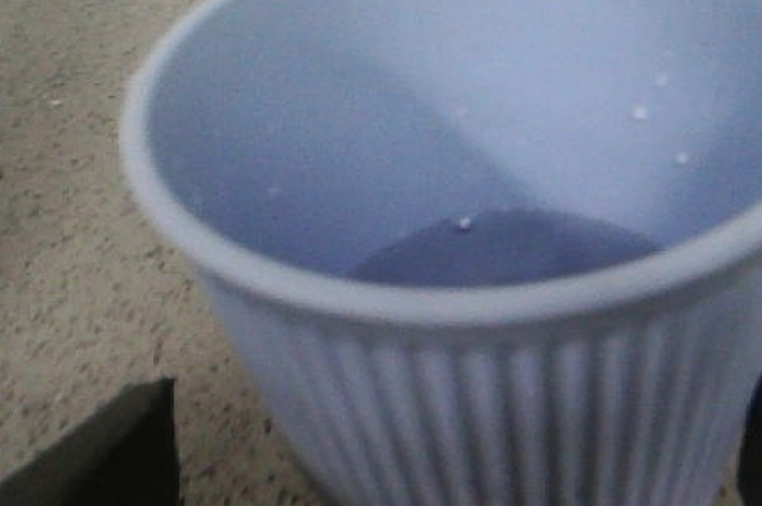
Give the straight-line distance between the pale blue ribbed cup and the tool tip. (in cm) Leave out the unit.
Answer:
3
